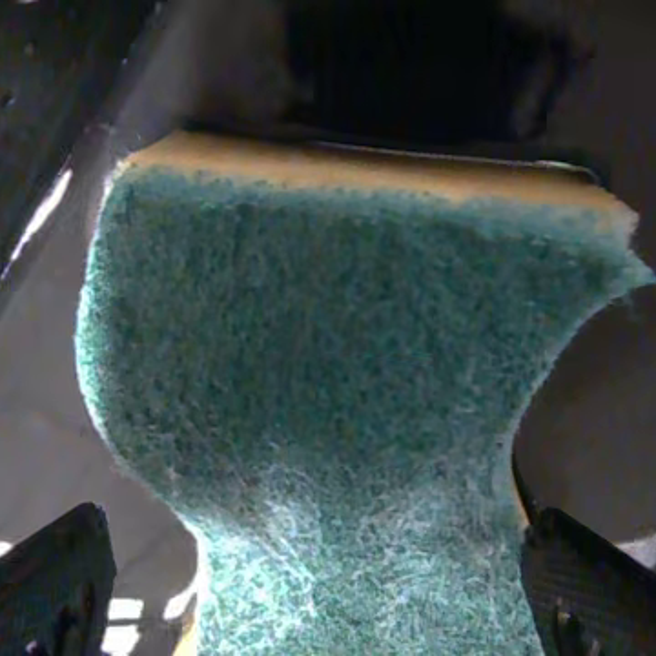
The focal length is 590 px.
how do i move the hand so it points straight at the green sponge at 332,365, left/right and up/down
a. right by 0.3 centimetres / up by 3.4 centimetres b. right by 0.3 centimetres / down by 3.4 centimetres
a.
